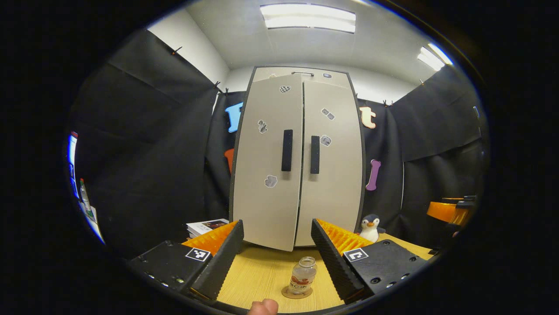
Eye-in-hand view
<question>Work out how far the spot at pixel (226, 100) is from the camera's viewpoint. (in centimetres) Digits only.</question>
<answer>122.3</answer>
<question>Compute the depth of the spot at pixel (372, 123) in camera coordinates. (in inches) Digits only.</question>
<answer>36.5</answer>
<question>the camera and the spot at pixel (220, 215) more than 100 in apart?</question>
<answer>No.</answer>
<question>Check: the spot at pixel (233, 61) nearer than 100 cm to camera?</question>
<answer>No.</answer>
